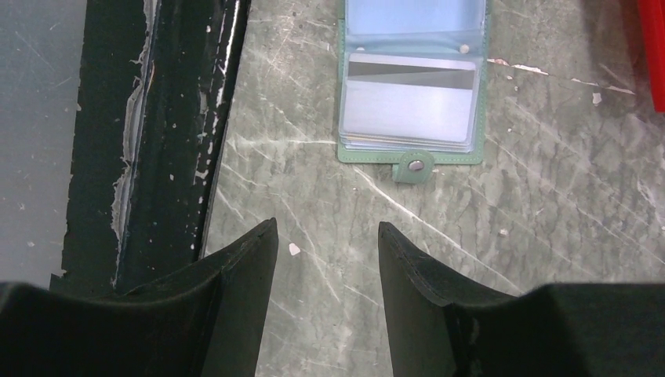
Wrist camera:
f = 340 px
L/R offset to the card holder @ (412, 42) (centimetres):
right: 5.5
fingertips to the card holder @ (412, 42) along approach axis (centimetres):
14.3
